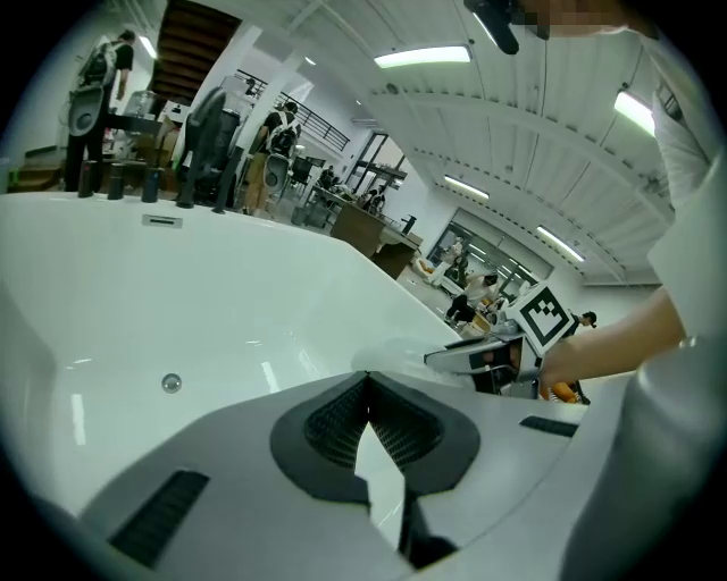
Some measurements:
Distance from camera: which is greater, the white bathtub near (228,308) or pixel (491,216)? (Use None if it's out of view.)

Pixel (491,216)

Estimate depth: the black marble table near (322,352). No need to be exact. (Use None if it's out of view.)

None

